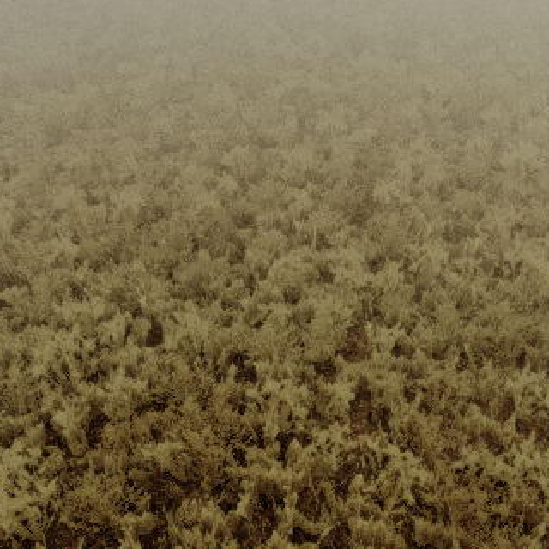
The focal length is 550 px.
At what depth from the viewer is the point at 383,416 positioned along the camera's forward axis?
545 centimetres

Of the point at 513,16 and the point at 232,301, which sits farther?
the point at 513,16

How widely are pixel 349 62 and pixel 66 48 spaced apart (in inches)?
348

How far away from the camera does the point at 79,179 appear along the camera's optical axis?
8.84 metres

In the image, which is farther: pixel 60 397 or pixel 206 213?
pixel 206 213

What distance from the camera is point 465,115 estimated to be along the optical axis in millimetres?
10185

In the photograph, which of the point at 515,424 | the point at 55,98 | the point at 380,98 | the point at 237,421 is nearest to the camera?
the point at 237,421

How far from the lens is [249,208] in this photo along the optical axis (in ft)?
26.4

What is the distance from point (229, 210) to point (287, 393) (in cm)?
386

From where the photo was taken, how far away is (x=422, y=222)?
765cm

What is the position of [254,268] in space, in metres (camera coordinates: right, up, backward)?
(-0.24, 0.11, -7.14)

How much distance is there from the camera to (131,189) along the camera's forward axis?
8.41 metres

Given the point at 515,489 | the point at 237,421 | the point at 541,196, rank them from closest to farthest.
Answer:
the point at 515,489, the point at 237,421, the point at 541,196

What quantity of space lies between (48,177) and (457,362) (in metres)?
6.87

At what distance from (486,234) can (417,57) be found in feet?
29.0

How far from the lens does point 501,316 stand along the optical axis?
5.38 meters

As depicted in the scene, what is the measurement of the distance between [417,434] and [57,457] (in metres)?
3.21

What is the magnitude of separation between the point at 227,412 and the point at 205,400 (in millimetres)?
621

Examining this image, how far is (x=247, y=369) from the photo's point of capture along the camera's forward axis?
19.9 ft

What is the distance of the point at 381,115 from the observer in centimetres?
1075

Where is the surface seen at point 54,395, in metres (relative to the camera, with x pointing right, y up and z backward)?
(-2.13, -1.14, -5.54)

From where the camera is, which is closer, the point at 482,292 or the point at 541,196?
the point at 482,292

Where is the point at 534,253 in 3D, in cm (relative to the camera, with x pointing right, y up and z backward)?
(330, 30, -686)
